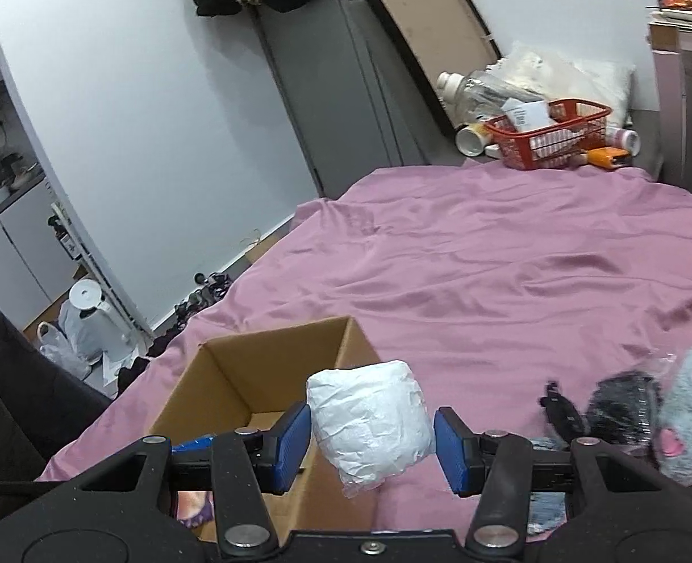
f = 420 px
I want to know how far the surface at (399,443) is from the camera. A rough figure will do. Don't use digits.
thirteen centimetres
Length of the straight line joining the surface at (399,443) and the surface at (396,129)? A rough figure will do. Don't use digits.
one hundred thirty-seven centimetres
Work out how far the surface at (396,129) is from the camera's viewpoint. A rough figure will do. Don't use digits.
one hundred thirty-seven centimetres
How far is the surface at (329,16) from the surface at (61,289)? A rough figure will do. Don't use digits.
two hundred nine centimetres
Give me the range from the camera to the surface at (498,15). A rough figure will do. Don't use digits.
eighty-nine centimetres
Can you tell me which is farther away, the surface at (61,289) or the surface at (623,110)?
the surface at (61,289)
